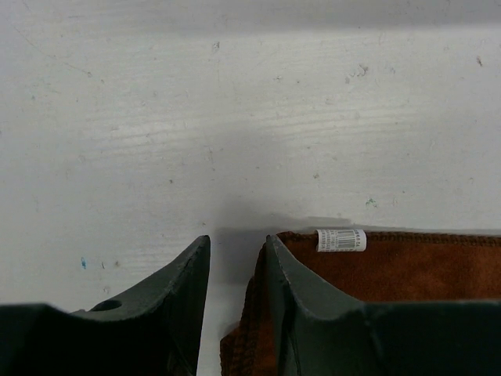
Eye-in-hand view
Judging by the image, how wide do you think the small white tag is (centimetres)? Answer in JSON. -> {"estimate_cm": 1.1}
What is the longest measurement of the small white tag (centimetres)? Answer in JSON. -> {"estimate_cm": 2.5}
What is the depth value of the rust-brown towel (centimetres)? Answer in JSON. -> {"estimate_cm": 15.6}
